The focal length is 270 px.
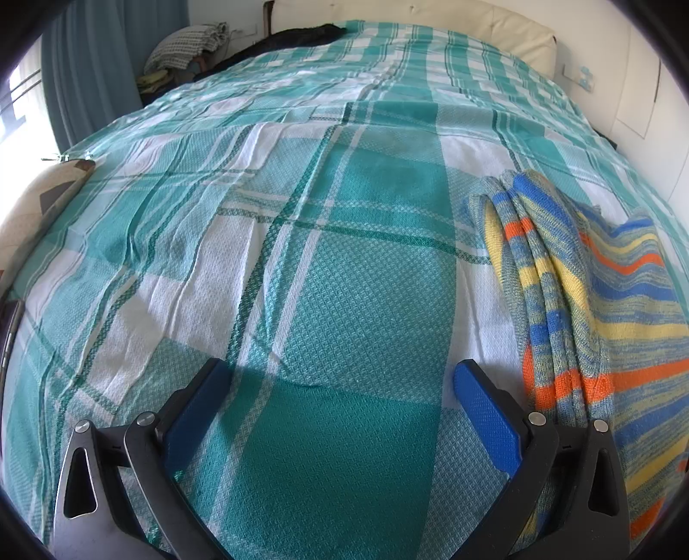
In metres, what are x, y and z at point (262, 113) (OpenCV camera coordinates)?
(-0.092, -0.202, 0.256)

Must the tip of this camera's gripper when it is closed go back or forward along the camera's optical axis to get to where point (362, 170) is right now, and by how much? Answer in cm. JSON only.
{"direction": "forward", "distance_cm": 3.2}

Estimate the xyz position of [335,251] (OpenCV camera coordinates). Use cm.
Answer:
(-0.3, -1.6, 12.2)

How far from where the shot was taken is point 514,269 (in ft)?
0.361

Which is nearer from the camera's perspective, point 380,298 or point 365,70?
point 380,298

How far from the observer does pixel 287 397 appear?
8.5 centimetres

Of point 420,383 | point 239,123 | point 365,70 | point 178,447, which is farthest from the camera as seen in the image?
point 365,70

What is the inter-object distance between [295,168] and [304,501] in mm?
180

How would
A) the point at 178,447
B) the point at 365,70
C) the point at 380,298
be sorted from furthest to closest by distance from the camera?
the point at 365,70 > the point at 380,298 > the point at 178,447

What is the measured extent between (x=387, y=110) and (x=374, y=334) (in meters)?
0.248

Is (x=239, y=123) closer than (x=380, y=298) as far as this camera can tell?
No

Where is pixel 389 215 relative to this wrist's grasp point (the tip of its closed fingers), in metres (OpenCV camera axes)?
(0.026, -0.073, 0.007)

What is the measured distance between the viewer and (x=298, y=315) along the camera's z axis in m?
0.103

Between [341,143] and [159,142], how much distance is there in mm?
203

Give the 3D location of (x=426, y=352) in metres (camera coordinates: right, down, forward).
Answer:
(0.032, 0.025, 0.094)

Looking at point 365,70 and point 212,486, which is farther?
point 365,70

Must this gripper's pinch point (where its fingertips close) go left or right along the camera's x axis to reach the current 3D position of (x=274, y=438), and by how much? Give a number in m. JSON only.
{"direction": "left", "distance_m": 0.022}

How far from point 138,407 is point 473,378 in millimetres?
128

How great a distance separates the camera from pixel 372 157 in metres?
0.174

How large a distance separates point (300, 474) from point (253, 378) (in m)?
0.038

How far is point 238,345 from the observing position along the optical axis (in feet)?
0.314

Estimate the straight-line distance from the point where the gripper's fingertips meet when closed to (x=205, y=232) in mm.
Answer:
99

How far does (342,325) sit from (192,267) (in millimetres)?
81

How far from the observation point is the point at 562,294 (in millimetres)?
89

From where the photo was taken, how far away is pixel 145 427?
5.3cm

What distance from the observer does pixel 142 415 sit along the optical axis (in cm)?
5.8

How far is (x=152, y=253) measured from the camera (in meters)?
0.126
